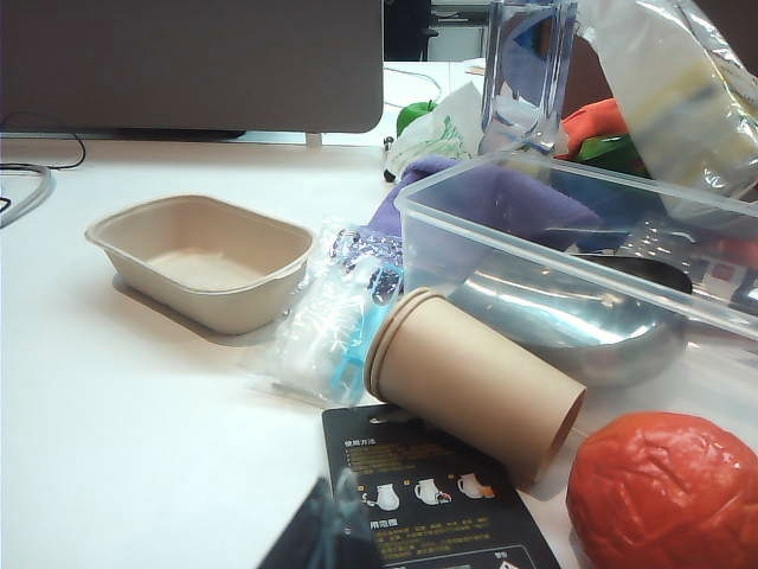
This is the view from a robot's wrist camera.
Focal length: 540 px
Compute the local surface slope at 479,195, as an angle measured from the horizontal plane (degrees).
89 deg
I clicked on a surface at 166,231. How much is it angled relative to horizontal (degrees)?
80 deg
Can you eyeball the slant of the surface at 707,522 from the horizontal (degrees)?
39 deg
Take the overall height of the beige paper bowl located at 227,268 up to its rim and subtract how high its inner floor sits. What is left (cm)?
5 cm
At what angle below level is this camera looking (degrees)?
31 deg
